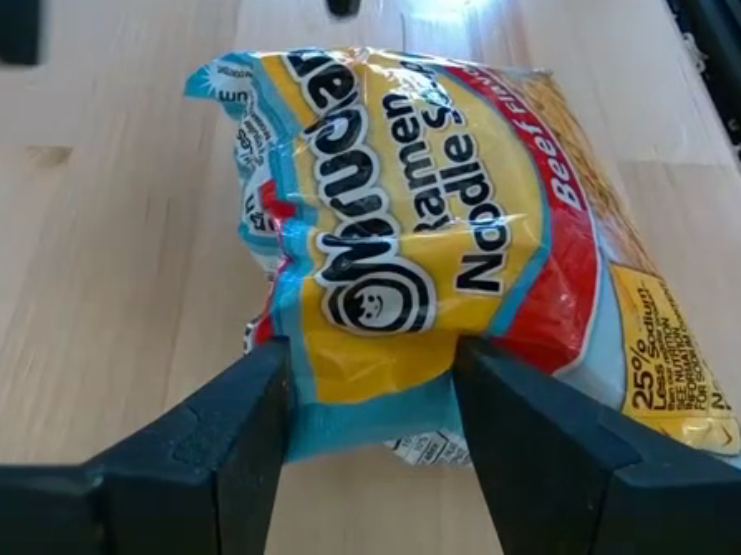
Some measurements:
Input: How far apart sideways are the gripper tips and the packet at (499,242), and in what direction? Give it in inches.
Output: right: 1.0 in
